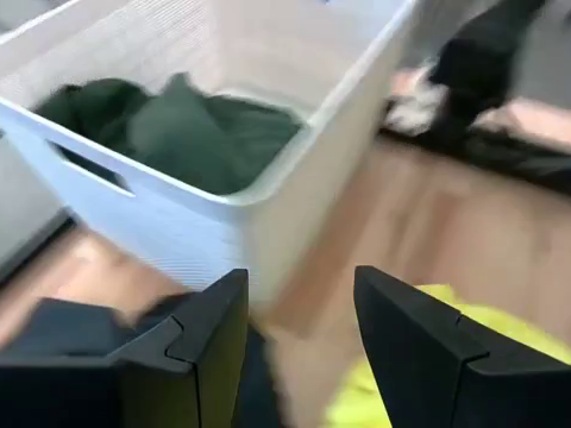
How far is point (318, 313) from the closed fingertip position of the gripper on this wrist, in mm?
313

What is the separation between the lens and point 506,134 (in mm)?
547

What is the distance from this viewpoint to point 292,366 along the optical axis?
0.375 metres

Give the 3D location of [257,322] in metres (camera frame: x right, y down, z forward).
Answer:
(-0.030, 0.114, 0.401)

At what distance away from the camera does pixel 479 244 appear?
46.8cm

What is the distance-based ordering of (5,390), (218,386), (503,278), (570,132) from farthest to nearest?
(570,132) → (503,278) → (218,386) → (5,390)

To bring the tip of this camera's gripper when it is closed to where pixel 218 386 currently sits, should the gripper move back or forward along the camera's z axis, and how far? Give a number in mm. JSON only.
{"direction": "back", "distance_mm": 40}

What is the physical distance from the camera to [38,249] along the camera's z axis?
44.3 centimetres

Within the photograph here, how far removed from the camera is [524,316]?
41.2 cm

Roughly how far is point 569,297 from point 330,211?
271 millimetres

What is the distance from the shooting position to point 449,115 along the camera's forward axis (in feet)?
1.689

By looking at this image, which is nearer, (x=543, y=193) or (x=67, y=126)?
(x=67, y=126)

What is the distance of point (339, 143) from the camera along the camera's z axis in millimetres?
336

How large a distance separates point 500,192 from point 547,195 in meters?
0.060

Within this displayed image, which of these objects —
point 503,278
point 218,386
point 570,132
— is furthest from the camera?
point 570,132

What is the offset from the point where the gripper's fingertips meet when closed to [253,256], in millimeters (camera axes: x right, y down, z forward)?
(-26, 9, 159)

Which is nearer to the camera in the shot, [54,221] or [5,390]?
[5,390]

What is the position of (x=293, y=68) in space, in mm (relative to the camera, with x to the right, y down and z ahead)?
(10, -207, 549)

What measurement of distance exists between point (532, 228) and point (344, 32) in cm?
33.1

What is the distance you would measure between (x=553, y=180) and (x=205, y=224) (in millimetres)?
475

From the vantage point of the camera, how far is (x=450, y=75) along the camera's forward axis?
0.463 metres

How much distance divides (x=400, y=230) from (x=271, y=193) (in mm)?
298

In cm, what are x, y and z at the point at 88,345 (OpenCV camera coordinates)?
(-17.7, 11.8, 33.3)

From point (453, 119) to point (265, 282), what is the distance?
0.344 m

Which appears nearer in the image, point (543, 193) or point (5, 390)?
point (5, 390)

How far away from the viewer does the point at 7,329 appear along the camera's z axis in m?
0.389

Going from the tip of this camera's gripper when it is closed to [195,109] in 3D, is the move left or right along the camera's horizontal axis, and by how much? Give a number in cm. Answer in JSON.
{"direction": "left", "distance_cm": 8.5}
